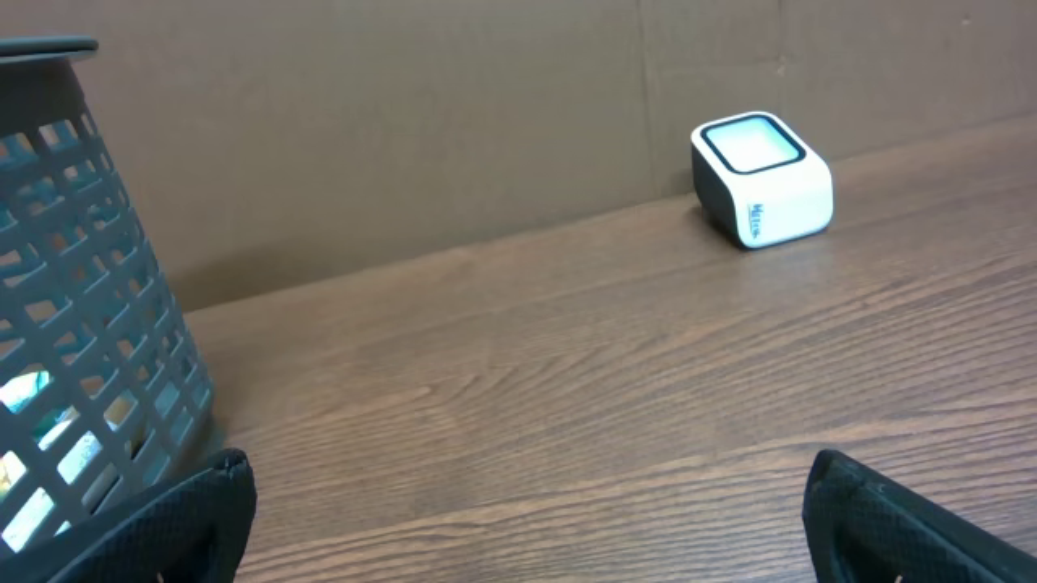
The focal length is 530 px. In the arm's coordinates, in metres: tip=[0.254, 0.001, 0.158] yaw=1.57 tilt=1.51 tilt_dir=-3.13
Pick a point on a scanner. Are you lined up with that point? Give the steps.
Scanner: pixel (762, 180)
Spot straight below the gripper: below the picture
Error right in the picture ≈ 0.195 m
Error up in the picture ≈ 0.379 m
Picture right, in the arm's axes = (cos(yaw), sin(yaw)) = (cos(1.57), sin(1.57)) = (0.001, 1.000)
Picture up, in the arm's axes = (-sin(yaw), cos(yaw)) = (-1.000, 0.001)
Move = error right × picture right + error up × picture up = 0.195 × (0.001, 1.000) + 0.379 × (-1.000, 0.001) = (-0.379, 0.195) m
Target = tip + move = (0.254, 0.001) + (-0.379, 0.195) = (-0.125, 0.196) m
Length of the move = √((-0.379)² + 0.195²) = 0.426 m
Lined up (within 0.02 m)? 0.426 ≥ 0.02, so no
